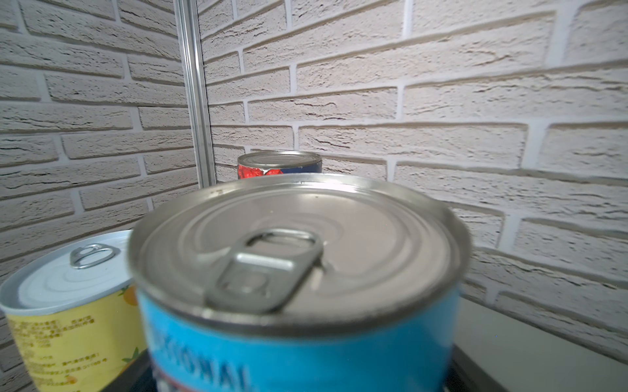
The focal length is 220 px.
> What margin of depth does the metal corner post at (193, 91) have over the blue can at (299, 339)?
About 0.513 m
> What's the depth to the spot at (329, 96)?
About 0.356 m
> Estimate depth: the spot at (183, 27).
About 0.511 m
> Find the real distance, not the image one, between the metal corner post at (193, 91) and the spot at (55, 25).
About 0.232 m
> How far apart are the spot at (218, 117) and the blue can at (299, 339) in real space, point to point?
About 0.596 m
